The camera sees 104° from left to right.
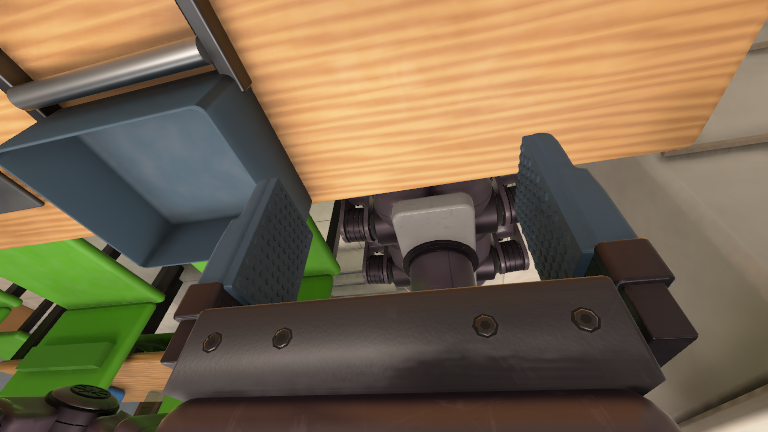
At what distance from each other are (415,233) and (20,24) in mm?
635

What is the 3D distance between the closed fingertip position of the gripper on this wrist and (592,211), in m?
0.071

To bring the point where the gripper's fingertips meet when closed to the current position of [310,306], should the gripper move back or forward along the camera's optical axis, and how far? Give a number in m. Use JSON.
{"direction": "back", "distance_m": 0.060}

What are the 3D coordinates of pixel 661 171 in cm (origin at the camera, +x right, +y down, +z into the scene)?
(45.8, -7.3, 50.2)

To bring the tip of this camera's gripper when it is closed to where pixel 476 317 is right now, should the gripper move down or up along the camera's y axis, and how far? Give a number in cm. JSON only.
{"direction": "down", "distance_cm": 3.0}

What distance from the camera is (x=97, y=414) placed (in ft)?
1.533

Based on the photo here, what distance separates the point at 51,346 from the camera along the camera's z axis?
1.153m

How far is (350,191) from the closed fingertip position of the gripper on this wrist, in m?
0.262

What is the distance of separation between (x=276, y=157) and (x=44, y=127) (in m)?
0.200

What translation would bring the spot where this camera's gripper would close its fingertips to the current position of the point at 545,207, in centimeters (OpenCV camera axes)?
(4.3, 0.7, -3.7)

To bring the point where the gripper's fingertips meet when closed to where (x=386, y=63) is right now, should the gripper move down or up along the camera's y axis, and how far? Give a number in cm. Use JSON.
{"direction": "up", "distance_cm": 12.7}

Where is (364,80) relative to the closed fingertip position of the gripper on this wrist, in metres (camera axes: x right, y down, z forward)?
(-0.025, -0.117, 0.155)

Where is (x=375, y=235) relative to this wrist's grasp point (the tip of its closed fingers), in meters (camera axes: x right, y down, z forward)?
(-0.029, 0.061, 0.668)

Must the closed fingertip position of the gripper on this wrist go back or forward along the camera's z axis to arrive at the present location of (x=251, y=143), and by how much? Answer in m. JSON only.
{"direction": "forward", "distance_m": 0.148}

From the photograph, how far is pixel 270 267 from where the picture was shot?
0.111 metres

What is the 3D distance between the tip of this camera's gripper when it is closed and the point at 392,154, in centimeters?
22.2

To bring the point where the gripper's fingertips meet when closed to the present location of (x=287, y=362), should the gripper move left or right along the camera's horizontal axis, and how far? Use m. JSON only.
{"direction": "left", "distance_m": 0.027}

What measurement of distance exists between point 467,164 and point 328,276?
2.586ft

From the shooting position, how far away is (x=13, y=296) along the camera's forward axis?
4.379 feet

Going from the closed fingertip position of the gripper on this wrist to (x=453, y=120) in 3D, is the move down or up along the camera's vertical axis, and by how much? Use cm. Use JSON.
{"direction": "up", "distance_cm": 8.8}
